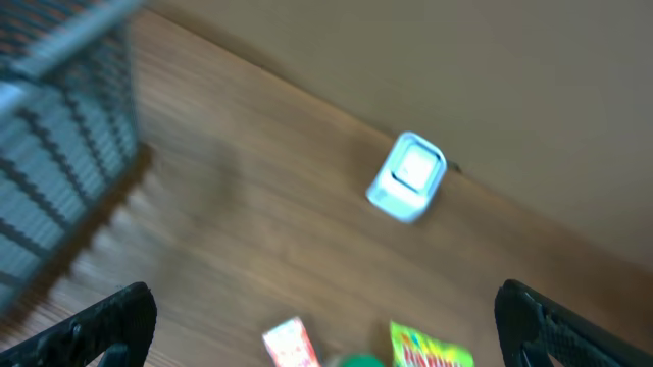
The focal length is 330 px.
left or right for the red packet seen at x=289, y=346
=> left
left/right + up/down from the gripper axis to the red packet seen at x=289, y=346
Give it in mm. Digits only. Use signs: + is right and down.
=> [-49, 300]
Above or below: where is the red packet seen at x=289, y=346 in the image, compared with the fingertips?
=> below
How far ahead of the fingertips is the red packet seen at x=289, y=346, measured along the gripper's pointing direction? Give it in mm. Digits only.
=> 216
